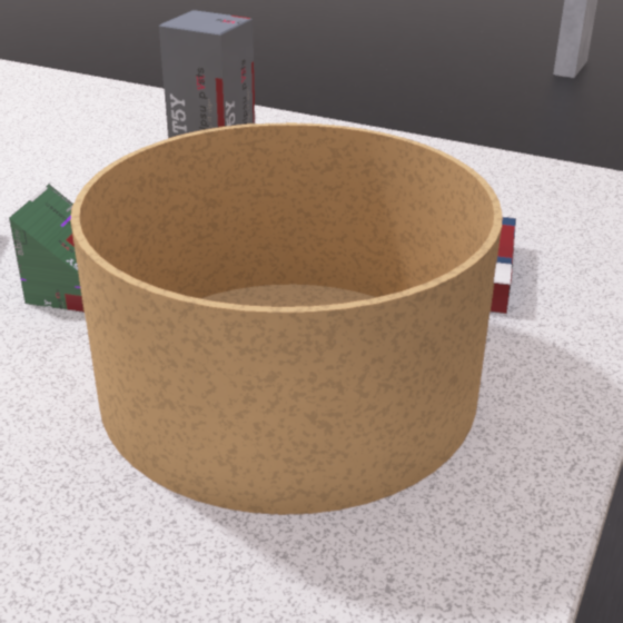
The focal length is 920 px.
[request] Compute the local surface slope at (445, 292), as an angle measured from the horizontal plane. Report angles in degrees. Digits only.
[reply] 90
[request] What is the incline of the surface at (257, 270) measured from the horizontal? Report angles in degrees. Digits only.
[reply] 90
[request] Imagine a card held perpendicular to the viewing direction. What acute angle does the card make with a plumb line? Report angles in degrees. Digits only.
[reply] 32
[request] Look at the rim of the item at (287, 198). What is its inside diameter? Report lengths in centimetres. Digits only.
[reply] 20.7
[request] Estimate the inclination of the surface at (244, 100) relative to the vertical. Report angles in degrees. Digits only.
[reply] 0
